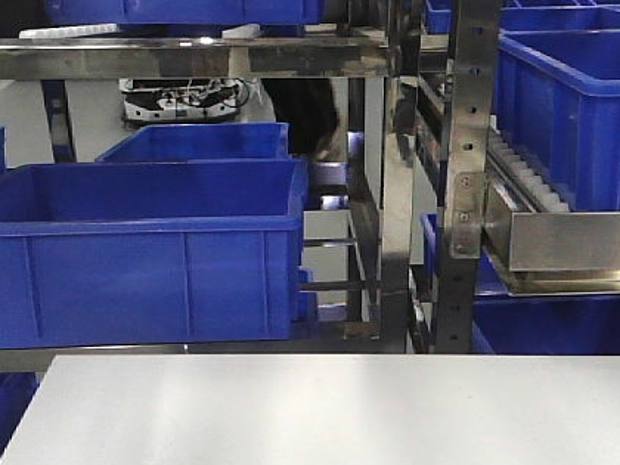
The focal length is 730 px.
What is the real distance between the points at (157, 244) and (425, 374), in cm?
37.1
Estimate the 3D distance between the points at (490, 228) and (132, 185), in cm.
62.8
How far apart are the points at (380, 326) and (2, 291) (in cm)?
50.4
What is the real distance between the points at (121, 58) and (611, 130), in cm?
55.0
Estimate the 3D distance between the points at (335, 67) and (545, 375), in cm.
42.8
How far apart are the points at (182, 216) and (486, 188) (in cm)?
54.8
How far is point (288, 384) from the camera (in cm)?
81.4
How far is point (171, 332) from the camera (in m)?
0.950
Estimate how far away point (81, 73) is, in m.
0.822
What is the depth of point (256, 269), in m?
0.937
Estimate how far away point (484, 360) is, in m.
0.850
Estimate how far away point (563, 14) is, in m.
1.686
